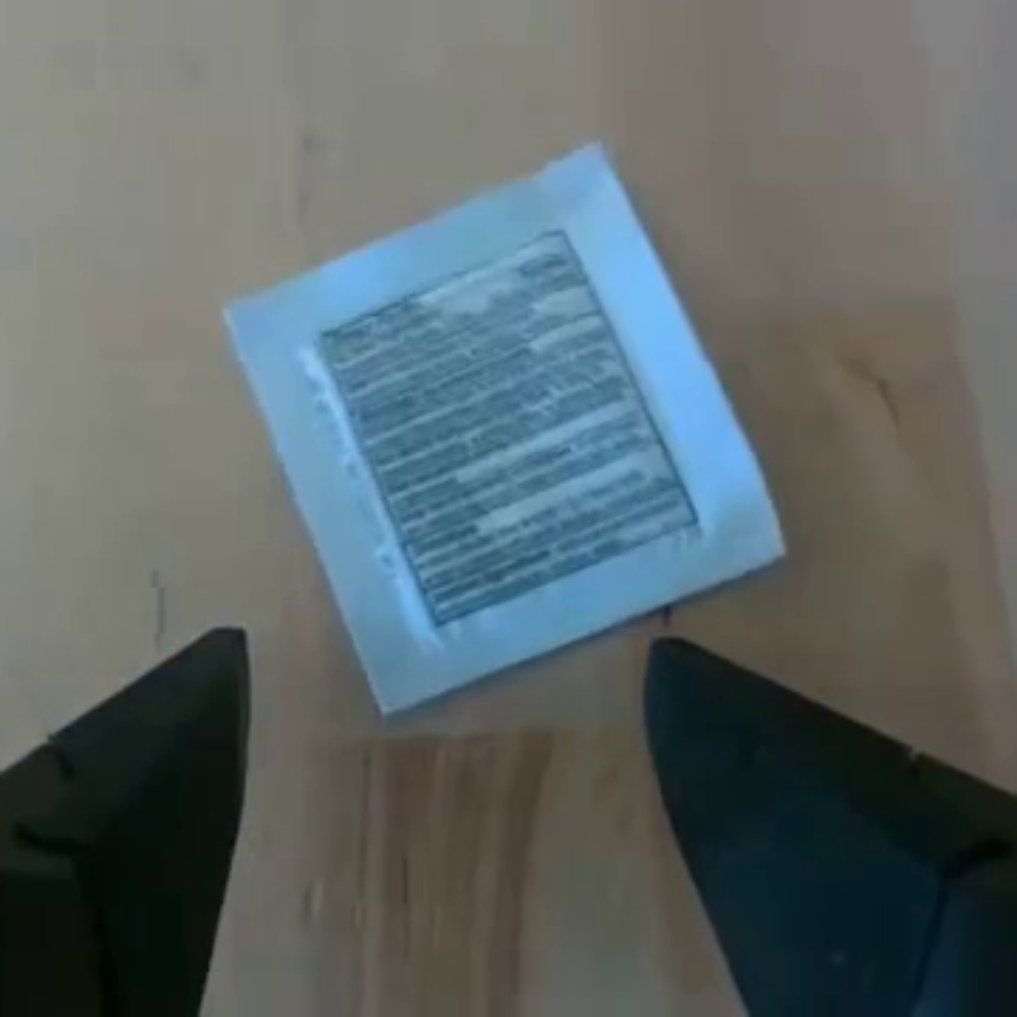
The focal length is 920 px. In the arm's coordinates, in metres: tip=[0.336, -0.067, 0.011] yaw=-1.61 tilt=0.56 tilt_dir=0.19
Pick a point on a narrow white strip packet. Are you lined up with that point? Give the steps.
Narrow white strip packet: pixel (521, 461)
Where the gripper would land: (461, 676)
Gap right in the picture ≈ 0.008 m
Gap up in the picture ≈ 0.026 m
Picture right, in the arm's axes = (cos(yaw), sin(yaw)) = (cos(-1.61), sin(-1.61)) = (-0.039, -0.999)
Picture up, in the arm's axes = (-sin(yaw), cos(yaw)) = (0.999, -0.039)
Move = gap right * picture right + gap up * picture up = 0.008 * (-0.039, -0.999) + 0.026 * (0.999, -0.039) = (0.026, -0.009) m
New position = tip + move = (0.336, -0.067) + (0.026, -0.009) = (0.362, -0.076) m
Distance to move = sqrt(0.026^2 + (-0.009)^2) = 0.028 m
Lined up (within 0.02 m)? 0.028 >= 0.02, so no
